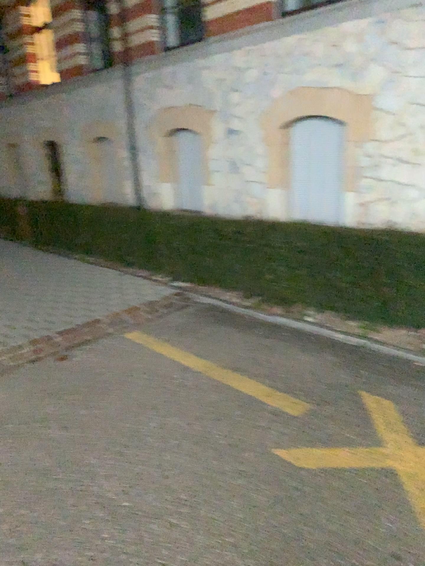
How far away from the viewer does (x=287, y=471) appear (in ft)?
7.26

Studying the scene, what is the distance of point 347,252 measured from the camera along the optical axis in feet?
11.5

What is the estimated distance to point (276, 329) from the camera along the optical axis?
3.88 meters

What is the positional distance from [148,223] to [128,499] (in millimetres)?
3295

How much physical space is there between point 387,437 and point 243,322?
184 cm

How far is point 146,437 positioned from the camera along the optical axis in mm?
2570

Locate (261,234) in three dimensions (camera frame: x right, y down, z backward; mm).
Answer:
(417, -357, -3943)

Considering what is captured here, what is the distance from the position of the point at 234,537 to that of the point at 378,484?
72 centimetres

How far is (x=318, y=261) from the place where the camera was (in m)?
3.68

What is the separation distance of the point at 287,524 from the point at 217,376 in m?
1.41

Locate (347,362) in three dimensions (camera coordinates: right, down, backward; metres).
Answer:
(0.94, 0.59, -3.24)

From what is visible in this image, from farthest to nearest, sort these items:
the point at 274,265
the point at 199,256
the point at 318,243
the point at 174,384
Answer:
the point at 199,256, the point at 274,265, the point at 318,243, the point at 174,384

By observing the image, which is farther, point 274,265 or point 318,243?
point 274,265

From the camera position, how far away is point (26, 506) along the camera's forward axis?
213cm

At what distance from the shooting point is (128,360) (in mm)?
3590

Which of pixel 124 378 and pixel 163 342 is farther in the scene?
pixel 163 342

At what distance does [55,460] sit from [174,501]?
2.50 ft

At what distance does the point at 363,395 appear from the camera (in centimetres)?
281

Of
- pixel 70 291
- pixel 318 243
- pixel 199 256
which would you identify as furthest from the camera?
pixel 70 291

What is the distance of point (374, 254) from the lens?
338 centimetres

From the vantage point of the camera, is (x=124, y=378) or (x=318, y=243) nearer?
(x=124, y=378)

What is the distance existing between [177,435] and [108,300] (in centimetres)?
244

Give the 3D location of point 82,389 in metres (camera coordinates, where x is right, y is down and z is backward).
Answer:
(-0.88, 0.77, -3.19)
